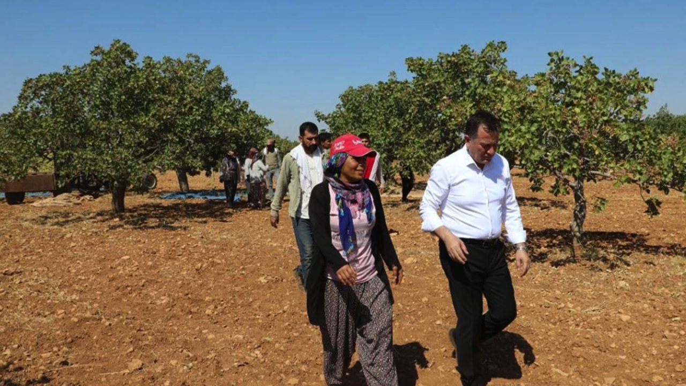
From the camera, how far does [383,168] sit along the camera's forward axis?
15.8m

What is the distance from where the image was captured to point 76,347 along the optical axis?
4984mm

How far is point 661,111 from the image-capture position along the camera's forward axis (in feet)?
180

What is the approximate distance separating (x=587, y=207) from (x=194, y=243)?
9.54 metres

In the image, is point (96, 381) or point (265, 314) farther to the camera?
point (265, 314)

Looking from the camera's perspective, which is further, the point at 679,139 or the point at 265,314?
the point at 679,139

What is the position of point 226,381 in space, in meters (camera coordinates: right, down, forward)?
(-0.92, 1.49, 4.31)

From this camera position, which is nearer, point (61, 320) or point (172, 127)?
point (61, 320)

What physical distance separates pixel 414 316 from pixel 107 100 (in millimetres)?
9585

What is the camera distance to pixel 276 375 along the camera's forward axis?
4445 millimetres

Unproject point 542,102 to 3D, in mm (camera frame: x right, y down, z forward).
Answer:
(2572, -1167, 7027)

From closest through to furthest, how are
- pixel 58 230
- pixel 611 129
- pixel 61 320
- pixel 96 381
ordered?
1. pixel 96 381
2. pixel 61 320
3. pixel 611 129
4. pixel 58 230

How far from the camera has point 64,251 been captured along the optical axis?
9.05 meters

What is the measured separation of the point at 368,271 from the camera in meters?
3.68

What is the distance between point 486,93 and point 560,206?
285 inches

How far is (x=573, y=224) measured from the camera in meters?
7.54

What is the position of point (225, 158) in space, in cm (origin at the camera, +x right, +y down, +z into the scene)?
(-323, -94, 1501)

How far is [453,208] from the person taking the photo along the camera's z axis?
12.5ft

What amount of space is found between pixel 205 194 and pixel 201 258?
12.0m

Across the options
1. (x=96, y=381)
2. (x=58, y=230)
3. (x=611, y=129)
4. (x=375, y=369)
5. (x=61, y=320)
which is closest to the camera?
(x=375, y=369)

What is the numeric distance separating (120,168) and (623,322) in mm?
9694

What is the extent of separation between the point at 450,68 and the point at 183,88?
25.0 ft

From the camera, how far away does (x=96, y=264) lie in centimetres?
808
